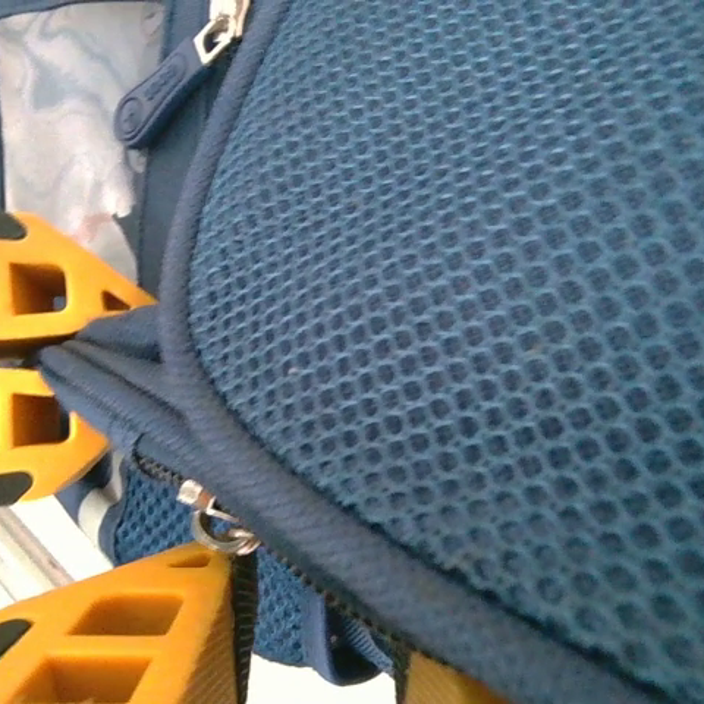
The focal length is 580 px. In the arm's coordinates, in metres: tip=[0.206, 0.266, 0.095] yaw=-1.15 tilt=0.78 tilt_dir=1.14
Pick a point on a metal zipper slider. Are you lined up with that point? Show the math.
Metal zipper slider: at (145, 109)
Spot straight below the gripper: (486, 502)
Error right in the picture ≈ -0.067 m
Error up in the picture ≈ 0.107 m
Picture right, in the arm's axes = (cos(yaw), sin(yaw)) = (cos(-1.15), sin(-1.15)) = (0.408, -0.913)
Picture up, in the arm's axes = (-sin(yaw), cos(yaw)) = (0.913, 0.408)
Move = error right · picture right + error up · picture up = -0.067 · (0.408, -0.913) + 0.107 · (0.913, 0.408) = (0.070, 0.105) m
Target = tip + move = (0.206, 0.266) + (0.070, 0.105) = (0.276, 0.371) m
Length of the move = √(0.070² + 0.105²) = 0.126 m
Lined up (within 0.02 m)? 0.126 ≥ 0.02, so no
